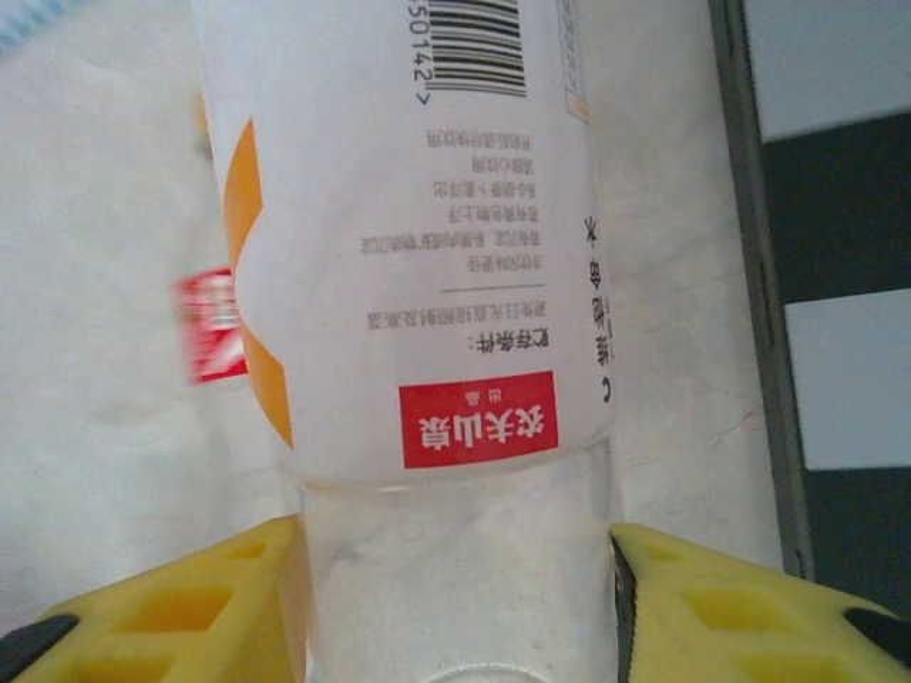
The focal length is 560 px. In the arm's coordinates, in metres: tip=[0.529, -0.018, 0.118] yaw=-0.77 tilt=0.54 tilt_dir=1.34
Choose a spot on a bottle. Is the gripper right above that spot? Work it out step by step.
Bottle: pixel (403, 152)
Going straight down, the gripper lands at: (457, 554)
Error right in the picture ~ 0.001 m
Error up in the picture ~ 0.059 m
Picture right, in the arm's axes = (cos(yaw), sin(yaw)) = (cos(-0.77), sin(-0.77)) = (0.718, -0.696)
Picture up, in the arm's axes = (-sin(yaw), cos(yaw)) = (0.696, 0.718)
Move = error right * picture right + error up * picture up = 0.001 * (0.718, -0.696) + 0.059 * (0.696, 0.718) = (0.042, 0.042) m
New position = tip + move = (0.529, -0.018) + (0.042, 0.042) = (0.571, 0.024) m
Length of the move = sqrt(0.042**2 + 0.042**2) = 0.059 m
Lined up (within 0.02 m)? 0.059 >= 0.02, so no
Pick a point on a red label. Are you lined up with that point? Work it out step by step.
Red label: pixel (481, 420)
Going straight down, the gripper lands at: (457, 554)
Error right in the picture ~ 0.010 m
Error up in the picture ~ 0.025 m
Picture right, in the arm's axes = (cos(yaw), sin(yaw)) = (cos(-0.77), sin(-0.77)) = (0.718, -0.696)
Picture up, in the arm's axes = (-sin(yaw), cos(yaw)) = (0.696, 0.718)
Move = error right * picture right + error up * picture up = 0.010 * (0.718, -0.696) + 0.025 * (0.696, 0.718) = (0.025, 0.011) m
New position = tip + move = (0.529, -0.018) + (0.025, 0.011) = (0.554, -0.007) m
Length of the move = sqrt(0.025**2 + 0.011**2) = 0.027 m
Lined up (within 0.02 m)? 0.027 >= 0.02, so no
